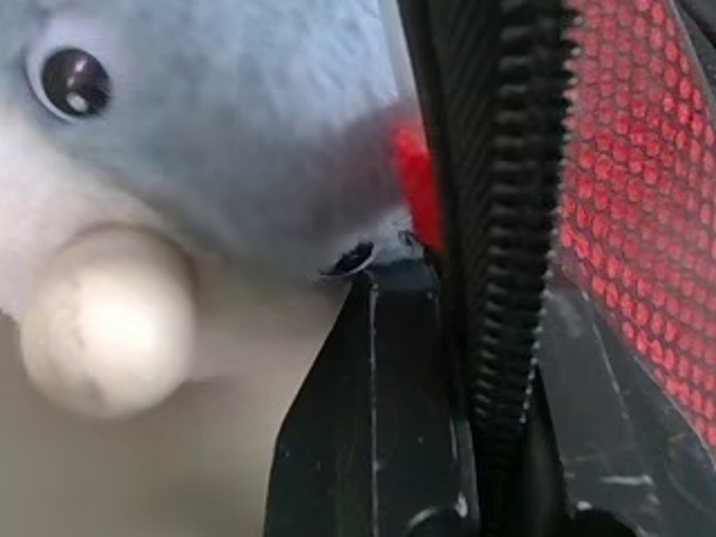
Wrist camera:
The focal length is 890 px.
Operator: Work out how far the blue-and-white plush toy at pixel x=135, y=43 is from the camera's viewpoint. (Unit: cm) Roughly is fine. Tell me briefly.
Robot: Somewhere near 9 centimeters.
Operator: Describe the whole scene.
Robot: This is a blurry close-up of a grey-blue and white plush toy with a shiny dark eye, with a pale rounded shape below it. A black zipper runs down the picture beside red mesh fabric on the right. Scuffed black parts, which look like a gripper's, reach up from the bottom edge.
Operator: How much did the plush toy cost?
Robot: The photo can't tell us what the plush toy cost.
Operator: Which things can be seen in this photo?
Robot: A grey-blue and white plush toy, a pale round ball-like thing, a black zipper, red mesh fabric, a bit of bright red material and black gripper-like parts are in view.
